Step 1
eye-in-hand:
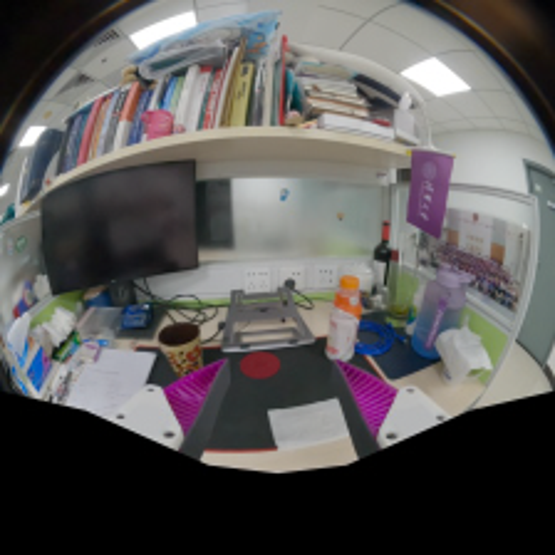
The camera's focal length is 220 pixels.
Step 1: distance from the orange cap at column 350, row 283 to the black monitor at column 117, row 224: 23.6 in
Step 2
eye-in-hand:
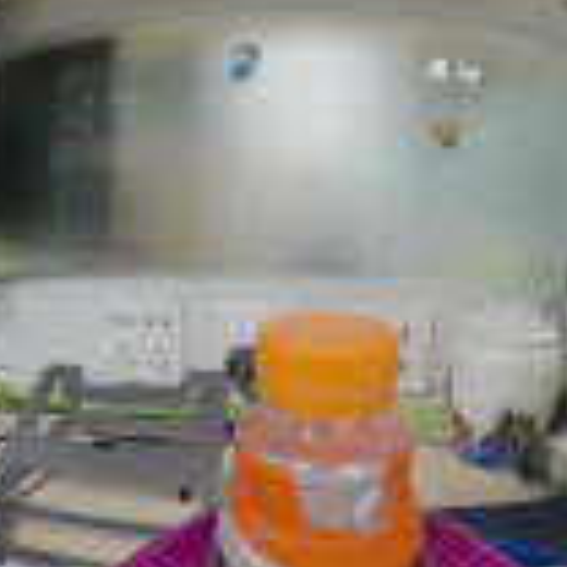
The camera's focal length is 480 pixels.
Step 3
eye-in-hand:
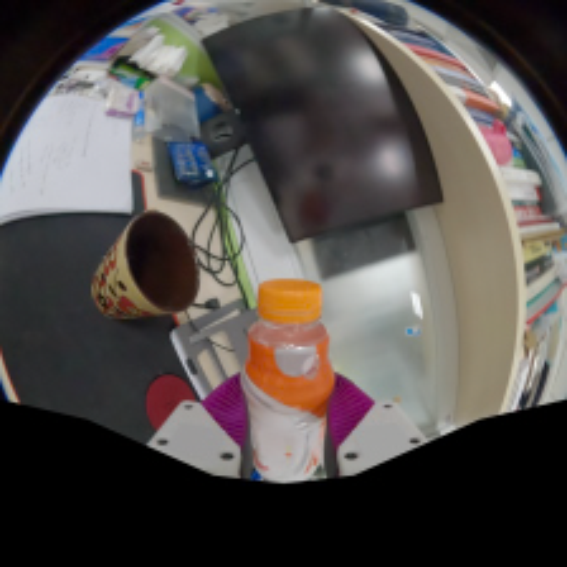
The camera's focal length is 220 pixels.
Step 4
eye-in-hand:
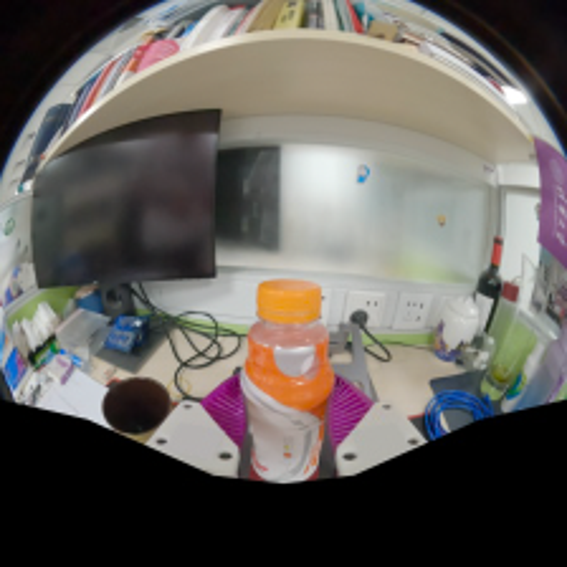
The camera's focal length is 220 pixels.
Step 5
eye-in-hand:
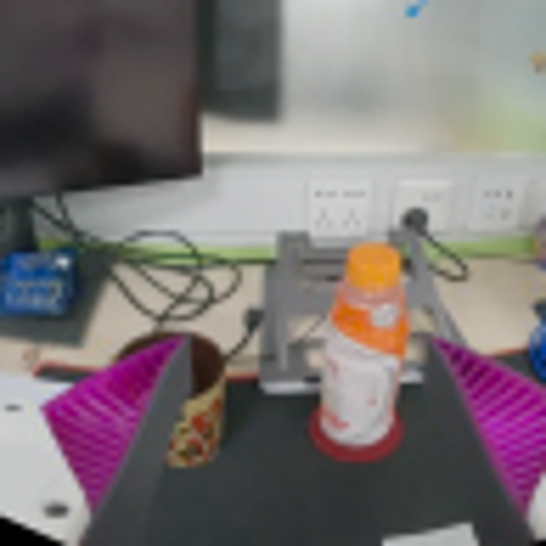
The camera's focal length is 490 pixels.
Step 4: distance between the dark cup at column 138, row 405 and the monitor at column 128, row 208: 12.9 in
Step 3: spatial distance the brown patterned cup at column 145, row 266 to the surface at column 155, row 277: 0.7 in
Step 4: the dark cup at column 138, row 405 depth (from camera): 7.8 in
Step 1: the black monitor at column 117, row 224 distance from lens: 17.9 in
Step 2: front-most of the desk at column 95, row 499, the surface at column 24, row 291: The desk at column 95, row 499
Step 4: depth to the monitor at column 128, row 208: 12.2 in
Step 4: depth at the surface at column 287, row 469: 4.3 in
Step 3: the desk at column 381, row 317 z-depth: 17.9 in
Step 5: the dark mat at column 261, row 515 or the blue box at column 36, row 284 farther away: The blue box
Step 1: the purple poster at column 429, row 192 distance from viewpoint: 14.6 in
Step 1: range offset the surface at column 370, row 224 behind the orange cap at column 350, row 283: 12.6 in
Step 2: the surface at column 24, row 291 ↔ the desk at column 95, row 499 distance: 9.3 in
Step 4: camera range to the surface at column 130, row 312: 17.6 in
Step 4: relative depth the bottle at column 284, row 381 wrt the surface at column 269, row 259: -14.0 in
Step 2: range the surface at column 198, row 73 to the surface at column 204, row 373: 11.0 in
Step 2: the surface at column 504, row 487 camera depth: 13.3 in
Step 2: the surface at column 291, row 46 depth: 16.1 in
